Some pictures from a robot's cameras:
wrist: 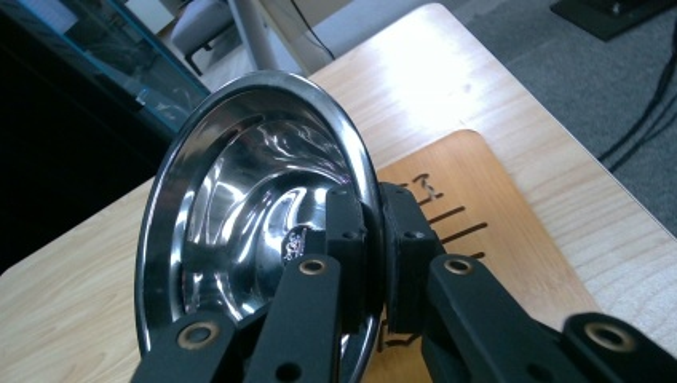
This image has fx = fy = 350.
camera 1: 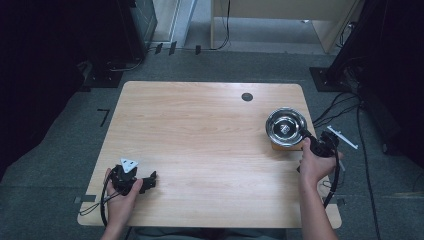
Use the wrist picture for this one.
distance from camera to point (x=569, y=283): 14.2cm.
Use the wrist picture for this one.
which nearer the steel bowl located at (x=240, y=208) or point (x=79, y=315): The steel bowl located at (x=240, y=208).
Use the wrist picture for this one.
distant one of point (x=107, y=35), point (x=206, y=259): Point (x=107, y=35).
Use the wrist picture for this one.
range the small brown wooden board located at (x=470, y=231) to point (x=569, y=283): 4.8cm.
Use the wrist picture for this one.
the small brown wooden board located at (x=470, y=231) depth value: 17.8cm.
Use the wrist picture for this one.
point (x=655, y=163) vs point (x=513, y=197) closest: Point (x=513, y=197).
